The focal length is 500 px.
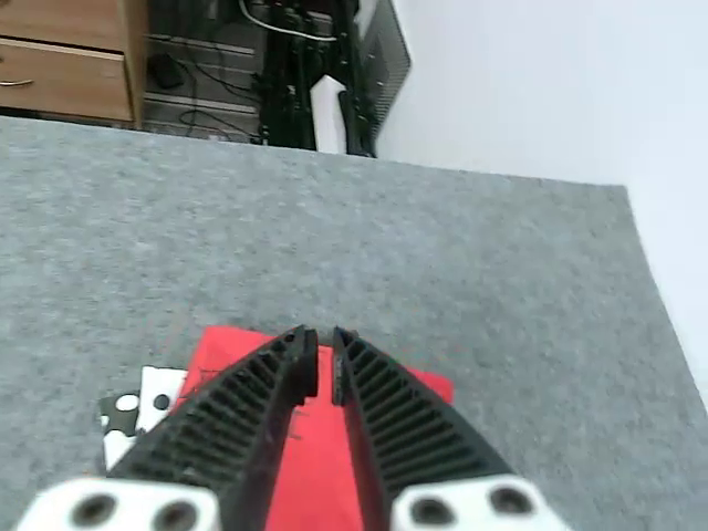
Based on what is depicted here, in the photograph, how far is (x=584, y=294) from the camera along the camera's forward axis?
15.41 inches

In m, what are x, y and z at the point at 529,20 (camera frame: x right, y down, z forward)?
(0.209, -0.275, 0.579)

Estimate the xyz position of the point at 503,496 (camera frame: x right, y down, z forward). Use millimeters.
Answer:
(24, 35, 76)

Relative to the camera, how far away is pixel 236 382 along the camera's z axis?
107 millimetres

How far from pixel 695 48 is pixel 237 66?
1252mm

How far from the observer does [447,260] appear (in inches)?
15.42

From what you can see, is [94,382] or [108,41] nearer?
[94,382]

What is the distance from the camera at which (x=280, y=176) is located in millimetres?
411

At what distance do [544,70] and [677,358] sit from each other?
334 mm

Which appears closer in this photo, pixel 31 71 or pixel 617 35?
pixel 617 35

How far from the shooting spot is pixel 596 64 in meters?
0.484

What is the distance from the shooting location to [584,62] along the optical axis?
1.633ft

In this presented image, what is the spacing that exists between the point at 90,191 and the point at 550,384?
370 millimetres

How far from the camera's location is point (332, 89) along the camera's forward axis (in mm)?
1052

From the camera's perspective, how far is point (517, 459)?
333mm

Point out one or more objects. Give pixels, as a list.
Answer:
- red shirt (239, 354)

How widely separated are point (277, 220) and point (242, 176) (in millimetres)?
50

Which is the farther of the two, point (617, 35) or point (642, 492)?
point (617, 35)
